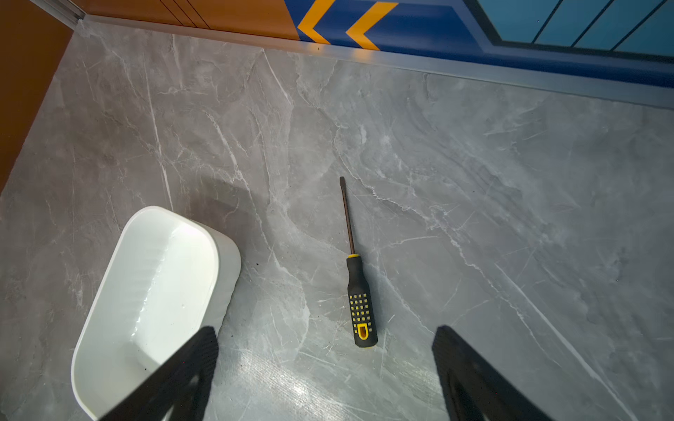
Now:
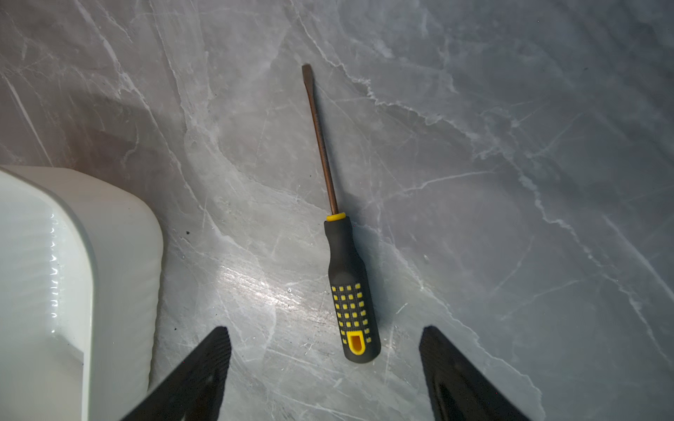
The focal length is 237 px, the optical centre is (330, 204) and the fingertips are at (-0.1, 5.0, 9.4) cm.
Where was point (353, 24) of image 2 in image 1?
[366, 161]
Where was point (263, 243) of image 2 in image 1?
[306, 272]
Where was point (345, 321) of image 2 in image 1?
[357, 317]
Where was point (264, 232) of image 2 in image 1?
[308, 265]
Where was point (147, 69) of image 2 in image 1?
[253, 170]
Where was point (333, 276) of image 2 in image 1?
[350, 289]
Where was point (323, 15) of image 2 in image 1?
[352, 156]
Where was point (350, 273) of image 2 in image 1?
[361, 287]
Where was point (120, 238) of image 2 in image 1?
[228, 258]
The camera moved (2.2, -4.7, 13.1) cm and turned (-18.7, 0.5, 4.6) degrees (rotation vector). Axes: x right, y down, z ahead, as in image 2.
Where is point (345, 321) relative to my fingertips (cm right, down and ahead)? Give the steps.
Same point in image 1: (357, 317)
Lens distortion: small
Without the rotation = (357, 317) rotated by (18.7, -0.5, -4.6) degrees = (358, 230)
Parallax in y = 230 - 321 = -91 px
Pixels from centre = 230 - 204 = 26 px
Depth = (focal length * move down - pixels from centre * move ahead) / parallax = (237 * (-4.7) - 26 * 13.1) / (-91) = (-1113.9 - 340.6) / (-91) = -1454.5 / (-91) = 16.0 cm
Right of the camera: about 1.0 cm
Down from the camera: about 7.4 cm
From the fingertips = (right, down, depth) - fingertips = (1.0, 7.4, 16.0) - (-0.1, 5.0, 9.4) = (1.1, 2.4, 6.6) cm
Between the fingers? no
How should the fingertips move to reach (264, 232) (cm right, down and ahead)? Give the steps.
Same point in image 1: (308, 265)
Lens distortion: small
Without the rotation = (308, 265) rotated by (18.7, -0.5, -4.6) degrees = (308, 188)
Parallax in x = 308 - 264 = 44 px
Pixels from centre = 308 - 330 = -22 px
Depth = (focal length * move right - pixels from centre * move ahead) / parallax = (237 * 2.2 - (-22) * 13.1) / 44 = (521.4 - (-288.2)) / 44 = 809.6 / 44 = 18.4 cm
Right of the camera: about -5.1 cm
Down from the camera: about 2.0 cm
From the fingertips = (right, down, depth) - fingertips = (-5.1, 2.0, 18.4) - (-0.1, 5.0, 9.4) = (-5.0, -3.0, 9.0) cm
Between the fingers? no
